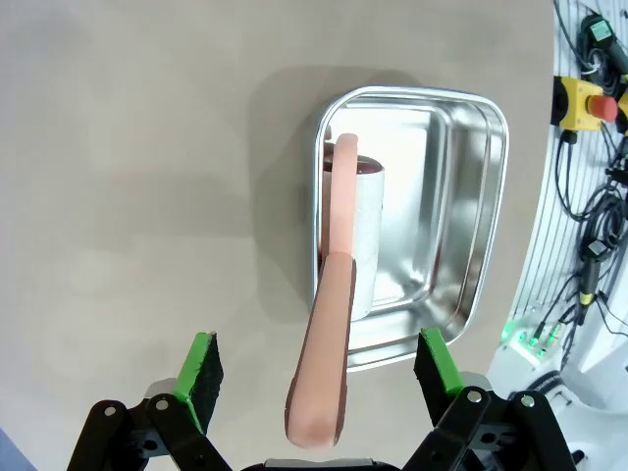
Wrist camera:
If you stretched a string from pixel <589, 270> straight to the pink arched handle at <336, 275>, how long would it be?

26.9 inches

If you stretched a string from pixel <64, 52> straight to pixel <133, 270>, how long would it be?

6.0 inches

If you stretched a string from pixel <557, 258> straight to pixel <473, 113>, how long would it be?

21.2 inches

If you stretched a string from pixel <300, 150> straight to pixel <108, 333>, how long would it be?

7.8 inches

Estimate how far from the lens the pink arched handle at <336, 275> is.

6.6 inches

Depth to pixel <473, 113>, please.

8.1 inches

Camera distance of pixel <589, 270>?

22.5 inches

